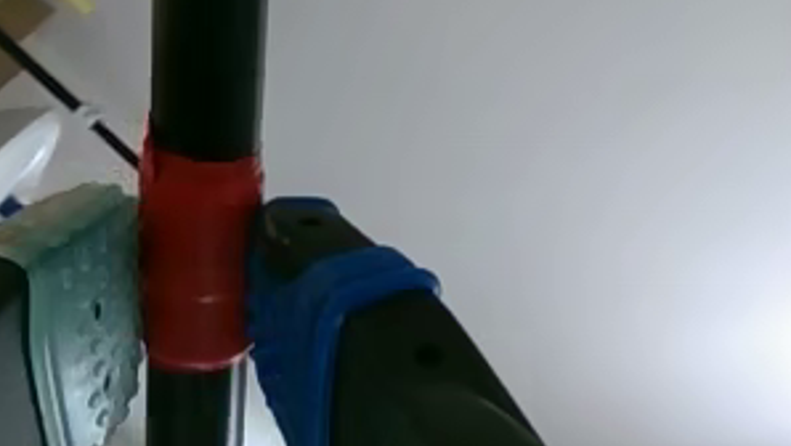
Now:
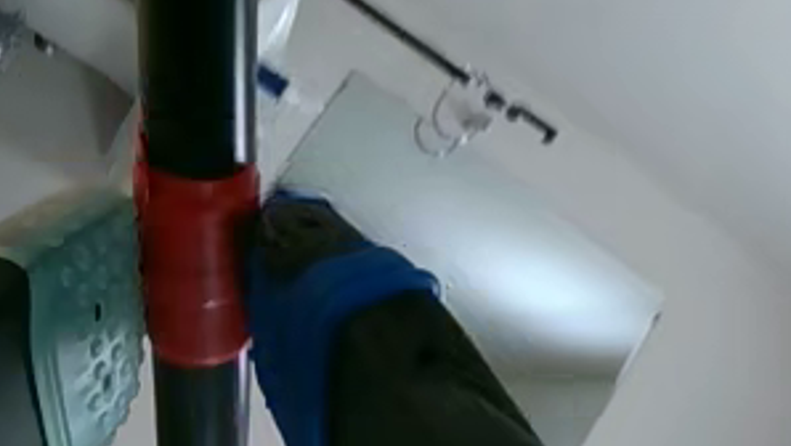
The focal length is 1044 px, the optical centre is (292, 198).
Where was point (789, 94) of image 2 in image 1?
[507, 287]
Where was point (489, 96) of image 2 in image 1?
hidden
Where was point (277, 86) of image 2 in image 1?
hidden
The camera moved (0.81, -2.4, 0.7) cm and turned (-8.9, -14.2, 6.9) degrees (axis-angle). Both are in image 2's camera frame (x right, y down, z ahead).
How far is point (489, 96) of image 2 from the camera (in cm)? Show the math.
Same point in image 1: hidden, so can't triangulate
Depth: about 162.6 cm
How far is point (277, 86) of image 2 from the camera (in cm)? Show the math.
Same point in image 1: hidden, so can't triangulate
Depth: about 243.8 cm
